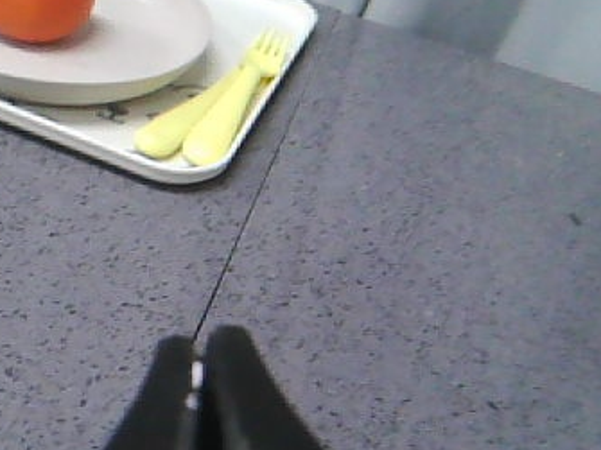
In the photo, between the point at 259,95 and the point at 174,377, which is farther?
the point at 259,95

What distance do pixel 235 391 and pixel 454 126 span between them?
49.9 cm

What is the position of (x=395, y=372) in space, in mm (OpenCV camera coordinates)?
(38, 60, 378)

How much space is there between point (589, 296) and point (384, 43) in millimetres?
266

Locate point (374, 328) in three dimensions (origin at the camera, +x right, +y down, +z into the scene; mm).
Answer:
(31, 45, 396)

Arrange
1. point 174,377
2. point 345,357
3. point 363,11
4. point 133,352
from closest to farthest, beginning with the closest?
point 174,377 → point 133,352 → point 345,357 → point 363,11

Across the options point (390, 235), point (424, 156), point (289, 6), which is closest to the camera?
point (390, 235)

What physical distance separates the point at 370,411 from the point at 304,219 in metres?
0.12

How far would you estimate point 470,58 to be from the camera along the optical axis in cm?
67.4

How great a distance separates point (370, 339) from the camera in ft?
1.27

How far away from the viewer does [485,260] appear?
464mm

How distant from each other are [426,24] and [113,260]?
403 mm

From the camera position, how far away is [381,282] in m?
0.42

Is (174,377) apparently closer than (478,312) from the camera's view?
Yes

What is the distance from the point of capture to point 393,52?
64.4cm

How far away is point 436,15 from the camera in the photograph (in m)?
0.70

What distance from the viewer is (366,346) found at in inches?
15.15

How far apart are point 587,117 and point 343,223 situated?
272 mm

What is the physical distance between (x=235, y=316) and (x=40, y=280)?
0.08 metres

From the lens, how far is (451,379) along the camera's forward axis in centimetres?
38.4

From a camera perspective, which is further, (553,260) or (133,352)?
(553,260)

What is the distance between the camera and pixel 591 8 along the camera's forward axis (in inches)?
26.59

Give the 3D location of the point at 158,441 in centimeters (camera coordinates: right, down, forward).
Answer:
(-1.4, 2.1, 8.6)
